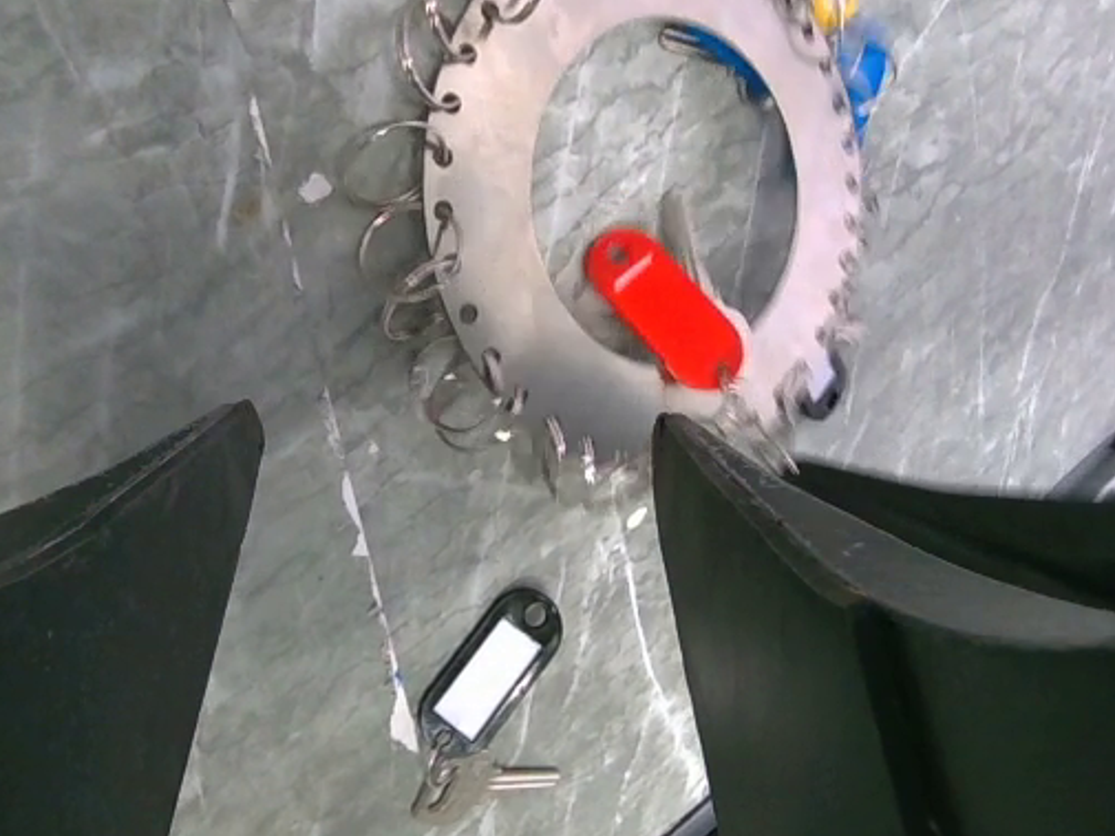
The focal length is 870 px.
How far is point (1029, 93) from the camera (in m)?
0.341
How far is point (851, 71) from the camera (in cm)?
25.5
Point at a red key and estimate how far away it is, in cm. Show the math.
Location: (696, 340)
Endpoints: (604, 235), (726, 378)
Size in pixels = sqrt((726 - 604)**2 + (378 - 235)**2) = 188 px
Physical size ~ 4.9 cm
Distance from the camera = focal length * physical size / size in pixels = 870 * 4.9 / 188 = 22.7 cm
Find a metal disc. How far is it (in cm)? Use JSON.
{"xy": [603, 395], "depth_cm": 21.9}
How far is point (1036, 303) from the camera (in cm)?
38.8
